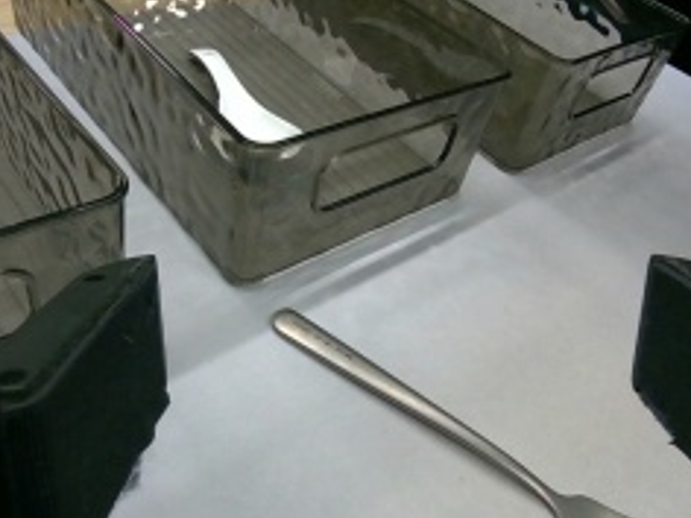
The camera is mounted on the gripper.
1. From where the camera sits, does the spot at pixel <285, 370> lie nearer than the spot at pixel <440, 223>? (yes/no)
Yes.
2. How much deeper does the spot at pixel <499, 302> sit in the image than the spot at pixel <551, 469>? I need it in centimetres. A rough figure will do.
6 cm.
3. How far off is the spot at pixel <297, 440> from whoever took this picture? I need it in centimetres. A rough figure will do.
23 cm.
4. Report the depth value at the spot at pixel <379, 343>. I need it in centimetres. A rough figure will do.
27 cm.
